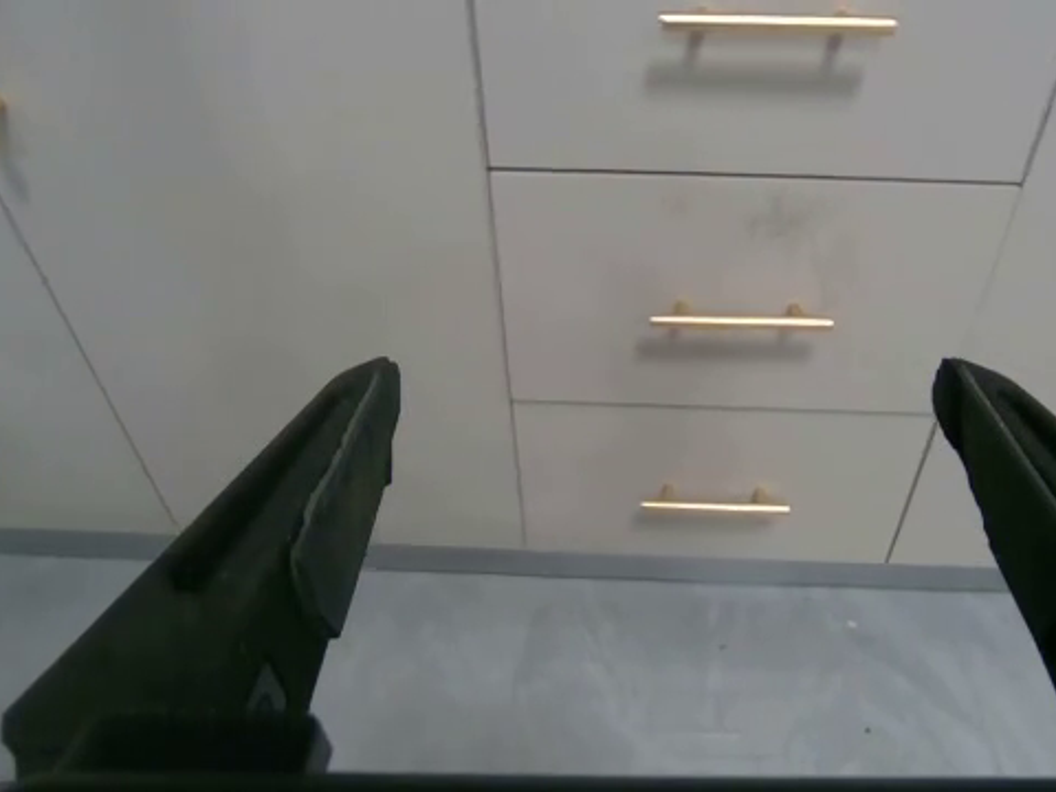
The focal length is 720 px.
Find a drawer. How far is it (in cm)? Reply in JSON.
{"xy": [865, 251], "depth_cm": 54.6}
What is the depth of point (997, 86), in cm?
47.1
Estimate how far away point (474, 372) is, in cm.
63.1
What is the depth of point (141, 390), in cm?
65.8
